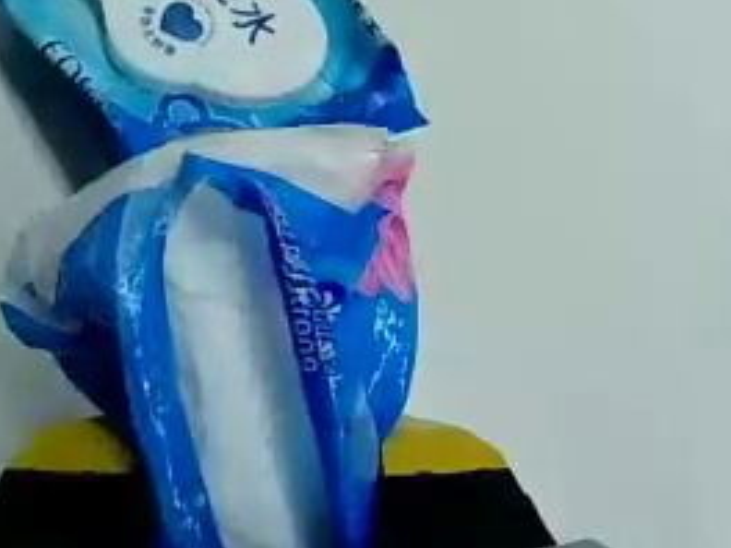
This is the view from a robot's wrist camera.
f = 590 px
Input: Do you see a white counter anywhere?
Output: Yes
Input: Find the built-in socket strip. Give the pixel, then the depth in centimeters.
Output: No built-in socket strip in this image
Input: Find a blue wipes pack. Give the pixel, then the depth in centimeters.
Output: (186, 20), 17 centimetres
